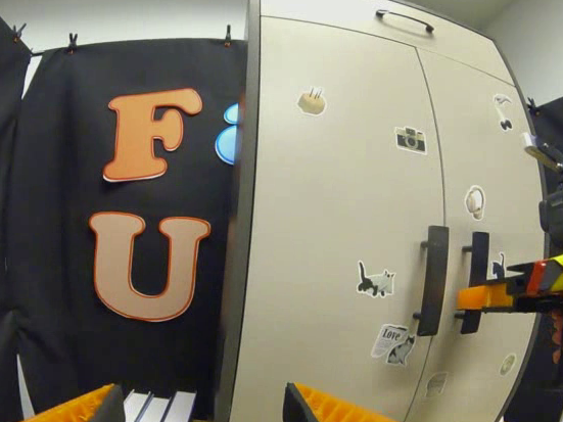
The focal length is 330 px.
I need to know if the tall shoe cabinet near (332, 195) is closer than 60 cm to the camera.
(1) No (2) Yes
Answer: (2) Yes
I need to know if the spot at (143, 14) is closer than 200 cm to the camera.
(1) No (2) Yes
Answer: (2) Yes
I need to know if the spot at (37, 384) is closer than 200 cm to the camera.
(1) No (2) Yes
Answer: (2) Yes
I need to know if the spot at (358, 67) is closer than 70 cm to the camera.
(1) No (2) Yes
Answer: (2) Yes
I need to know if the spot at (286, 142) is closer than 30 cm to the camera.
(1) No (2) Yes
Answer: (1) No
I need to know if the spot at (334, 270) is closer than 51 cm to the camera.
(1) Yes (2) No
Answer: (1) Yes
